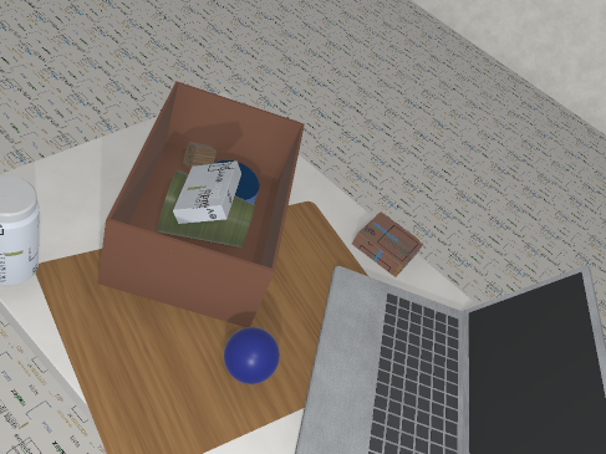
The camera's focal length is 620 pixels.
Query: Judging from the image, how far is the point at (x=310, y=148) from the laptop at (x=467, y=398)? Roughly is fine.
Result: 1718 millimeters
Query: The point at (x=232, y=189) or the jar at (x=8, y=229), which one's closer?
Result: The jar at (x=8, y=229)
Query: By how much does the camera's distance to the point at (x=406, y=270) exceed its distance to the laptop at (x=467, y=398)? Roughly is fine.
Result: 151 millimeters
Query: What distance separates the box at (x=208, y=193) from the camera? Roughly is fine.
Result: 764 millimeters
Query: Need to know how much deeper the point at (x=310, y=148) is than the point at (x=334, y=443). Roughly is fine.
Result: 1719 millimeters
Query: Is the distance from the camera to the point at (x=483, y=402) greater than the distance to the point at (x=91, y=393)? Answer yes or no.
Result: Yes
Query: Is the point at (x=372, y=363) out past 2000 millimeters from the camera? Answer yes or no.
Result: No
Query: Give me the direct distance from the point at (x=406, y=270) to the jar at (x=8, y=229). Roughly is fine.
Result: 570 millimeters
